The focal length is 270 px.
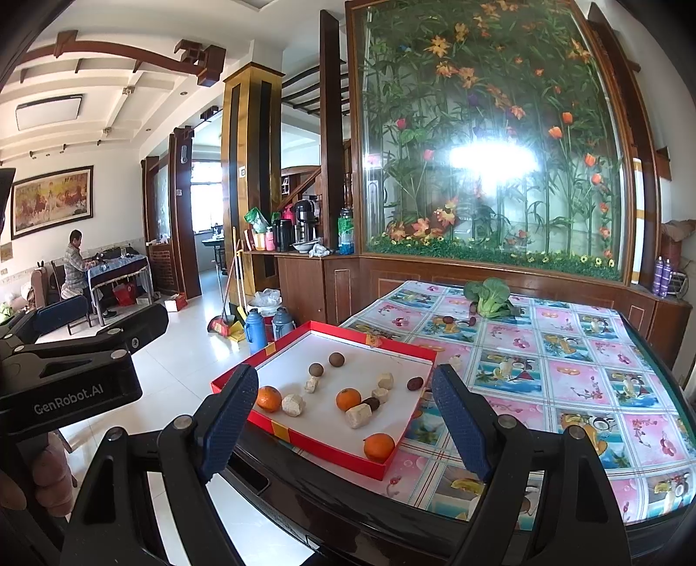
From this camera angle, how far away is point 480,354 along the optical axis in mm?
460

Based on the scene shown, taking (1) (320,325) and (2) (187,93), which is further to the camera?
(2) (187,93)

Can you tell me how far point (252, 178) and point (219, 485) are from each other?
218.4 centimetres

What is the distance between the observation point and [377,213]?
170.0 cm

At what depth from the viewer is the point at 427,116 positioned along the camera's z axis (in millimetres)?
1339

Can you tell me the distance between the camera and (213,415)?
0.08m

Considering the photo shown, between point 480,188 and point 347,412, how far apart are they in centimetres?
149.4

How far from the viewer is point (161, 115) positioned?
2.59 metres

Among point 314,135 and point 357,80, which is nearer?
point 357,80

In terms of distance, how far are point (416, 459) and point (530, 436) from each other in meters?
0.23

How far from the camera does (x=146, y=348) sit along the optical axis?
6.347 feet

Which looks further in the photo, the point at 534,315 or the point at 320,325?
the point at 534,315

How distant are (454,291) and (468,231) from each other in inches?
31.69

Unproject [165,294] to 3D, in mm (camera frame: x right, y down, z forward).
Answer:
(-2805, -3, 3512)

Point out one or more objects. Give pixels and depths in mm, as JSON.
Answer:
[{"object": "table", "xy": [566, 383], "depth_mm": 325}, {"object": "red-walled tray", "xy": [300, 438], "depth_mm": 259}, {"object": "leafy green vegetable", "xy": [490, 298], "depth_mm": 611}]

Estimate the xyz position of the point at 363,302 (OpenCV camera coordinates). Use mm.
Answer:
(129, 52, 1829)

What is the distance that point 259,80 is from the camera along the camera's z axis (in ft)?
5.94

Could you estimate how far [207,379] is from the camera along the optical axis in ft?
5.24
